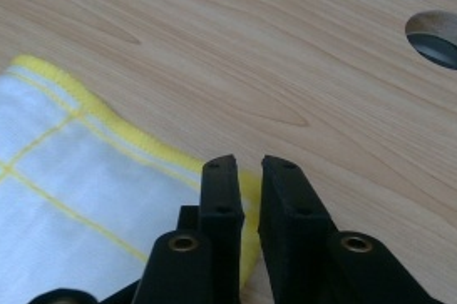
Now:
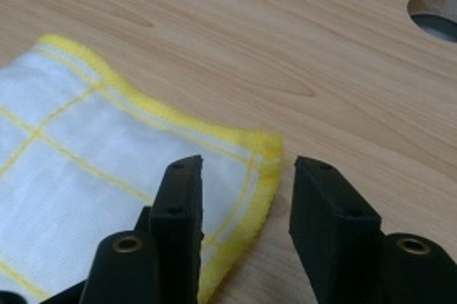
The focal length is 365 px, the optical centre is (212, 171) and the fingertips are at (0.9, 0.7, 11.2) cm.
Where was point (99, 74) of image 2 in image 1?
[78, 101]
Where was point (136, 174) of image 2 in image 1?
[116, 217]
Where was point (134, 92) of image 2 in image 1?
[117, 120]
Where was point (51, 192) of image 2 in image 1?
[22, 237]
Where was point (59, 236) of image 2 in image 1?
[30, 287]
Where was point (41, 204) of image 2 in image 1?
[11, 250]
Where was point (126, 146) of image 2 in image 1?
[106, 184]
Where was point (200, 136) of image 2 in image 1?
[185, 173]
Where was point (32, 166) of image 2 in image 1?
[3, 206]
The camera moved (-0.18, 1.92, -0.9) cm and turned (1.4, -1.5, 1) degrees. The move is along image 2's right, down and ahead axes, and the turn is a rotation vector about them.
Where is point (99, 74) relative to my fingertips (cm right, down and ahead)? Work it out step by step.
In image 1: (78, 101)
Lens distortion: small
With the camera's turn undone = (78, 101) rotated by (-1.4, 1.5, -1) degrees = (88, 113)
Shift in y = 113 - 74 = 39 px
Pixels from centre = 113 - 171 = -58 px
Depth = (focal length · move down - pixels from centre · move ahead) / shift = (365 · 1.92 - (-58) · (-0.9)) / 39 = (700.8 - 52.2) / 39 = 648.6 / 39 = 16.6 cm
Right of the camera = (x - centre x) · depth / focal length = (99 - 212) · 16.6 / 365 = -5.1 cm
Down from the camera = (y - centre y) · depth / focal length = (74 - 171) · 16.6 / 365 = -4.4 cm
Offset = (right, down, depth) - fingertips = (-5.1, -4.4, 16.6) - (0.9, 0.7, 11.2) = (-6.0, -5.1, 5.4) cm
Between the fingers? no
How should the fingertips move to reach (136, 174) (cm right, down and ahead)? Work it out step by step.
In image 1: (116, 217)
Lens distortion: small
With the camera's turn undone = (116, 217) rotated by (-1.4, 1.5, -1) degrees = (127, 227)
Shift in y = 227 - 174 = 53 px
Pixels from centre = 227 - 171 = 56 px
Depth = (focal length · move down - pixels from centre · move ahead) / shift = (365 · 1.92 - 56 · (-0.9)) / 53 = (700.8 - (-50.4)) / 53 = 751.2 / 53 = 14.2 cm
Right of the camera = (x - centre x) · depth / focal length = (136 - 212) · 14.2 / 365 = -3.0 cm
Down from the camera = (y - centre y) · depth / focal length = (174 - 171) · 14.2 / 365 = 0.1 cm
Offset = (right, down, depth) - fingertips = (-3.0, 0.1, 14.2) - (0.9, 0.7, 11.2) = (-3.9, -0.6, 3.0) cm
Between the fingers? no
